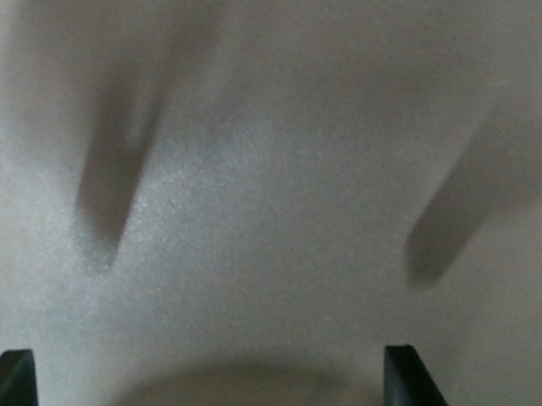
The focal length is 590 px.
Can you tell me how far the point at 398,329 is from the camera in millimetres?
178

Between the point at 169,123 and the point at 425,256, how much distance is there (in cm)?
7.7

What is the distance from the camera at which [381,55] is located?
13.3 centimetres

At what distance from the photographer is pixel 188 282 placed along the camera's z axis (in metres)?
0.171

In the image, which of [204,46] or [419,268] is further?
[419,268]

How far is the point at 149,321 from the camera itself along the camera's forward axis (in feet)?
0.589

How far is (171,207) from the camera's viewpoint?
0.157 m

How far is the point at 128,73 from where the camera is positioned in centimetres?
13.6

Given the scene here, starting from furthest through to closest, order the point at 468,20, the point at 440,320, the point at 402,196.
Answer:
1. the point at 440,320
2. the point at 402,196
3. the point at 468,20

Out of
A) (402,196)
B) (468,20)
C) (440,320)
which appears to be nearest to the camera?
(468,20)

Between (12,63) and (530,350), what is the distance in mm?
164

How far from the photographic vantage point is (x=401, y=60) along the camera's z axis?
0.437 ft

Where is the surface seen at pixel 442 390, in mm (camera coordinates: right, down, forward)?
(53, 58, 191)

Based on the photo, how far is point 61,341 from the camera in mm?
185

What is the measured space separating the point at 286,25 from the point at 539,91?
61mm

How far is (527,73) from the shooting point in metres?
0.134

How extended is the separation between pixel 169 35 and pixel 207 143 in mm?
29

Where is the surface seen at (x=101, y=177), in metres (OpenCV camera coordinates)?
(-0.044, -0.007, 0.152)

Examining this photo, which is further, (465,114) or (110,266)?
(110,266)

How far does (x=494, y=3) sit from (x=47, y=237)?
129 millimetres

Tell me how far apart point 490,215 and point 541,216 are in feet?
0.043

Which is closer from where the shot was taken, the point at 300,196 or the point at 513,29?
the point at 513,29

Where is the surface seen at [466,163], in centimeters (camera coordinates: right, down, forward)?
(4.8, -1.0, 14.7)
